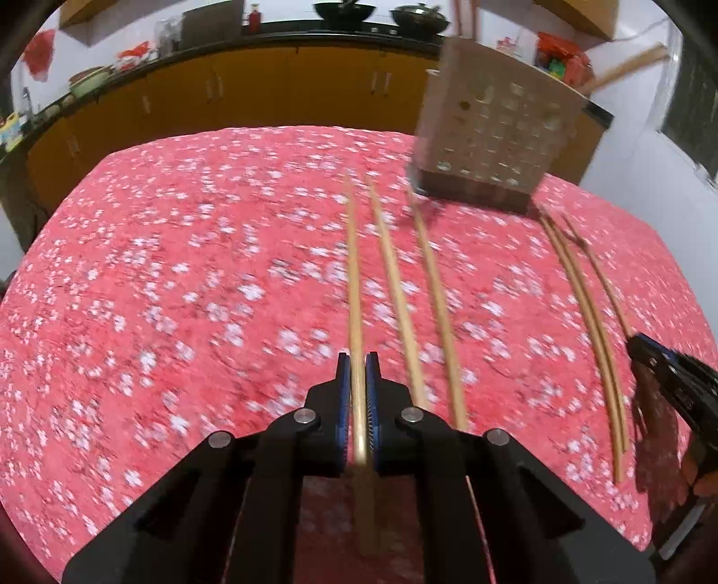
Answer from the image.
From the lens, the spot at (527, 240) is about 8 in away.
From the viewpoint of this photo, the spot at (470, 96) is 6 in away.
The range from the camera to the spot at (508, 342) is 6 in.
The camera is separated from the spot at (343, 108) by 42 in.
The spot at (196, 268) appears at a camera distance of 6 in.
